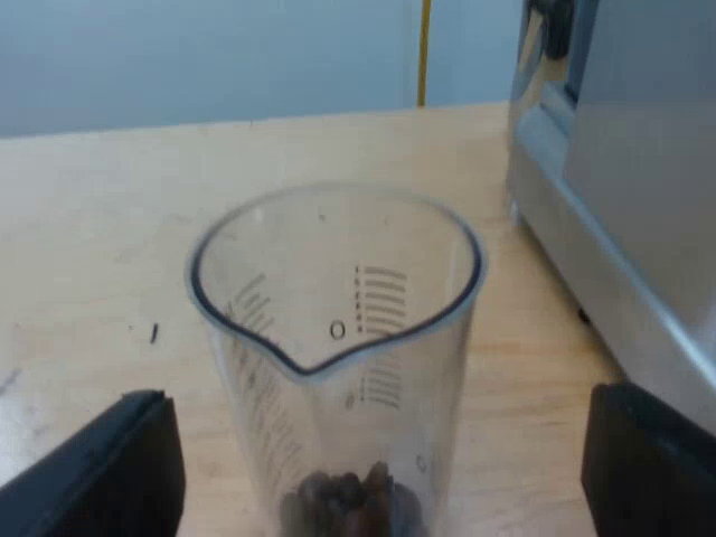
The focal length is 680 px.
- Point (519,78) — depth?
A: 77.5 cm
B: 113.3 cm
C: 36.2 cm
D: 52.9 cm
- C
- Measured from the camera, is the plain pale blue wall near (201,50) farther than point (625,349)?
A: No
B: Yes
- B
- Along the camera's depth axis, how much farther is point (87,335) than the brushed-steel espresso machine near (627,213)?
A: 10.7 cm
B: 2.6 cm
C: 1.3 cm
D: 5.2 cm
- D
- Please tell me the depth of the thin yellow vertical strip near (424,50) as seen from the camera.
A: 84.0 cm
B: 173.5 cm
C: 40.6 cm
- A
- Estimate the camera's range to point (394,208).
A: 13.6 cm
B: 7.4 cm
- A
